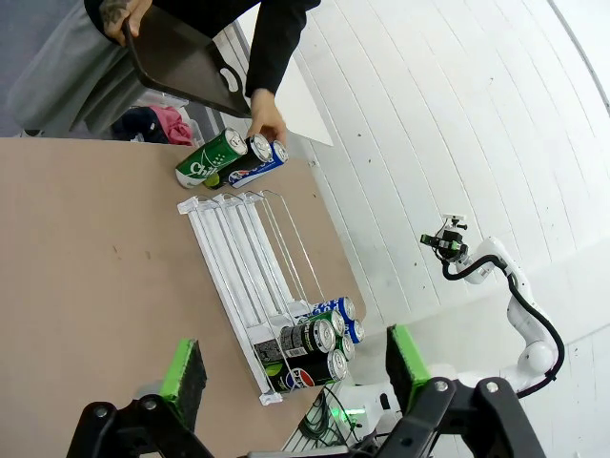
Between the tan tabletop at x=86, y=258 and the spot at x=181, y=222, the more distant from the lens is the spot at x=181, y=222.
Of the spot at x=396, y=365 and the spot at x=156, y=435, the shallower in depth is the spot at x=156, y=435.
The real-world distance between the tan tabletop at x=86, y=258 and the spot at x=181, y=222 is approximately 7.9 in.
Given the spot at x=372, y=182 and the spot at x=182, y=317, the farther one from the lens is the spot at x=372, y=182.
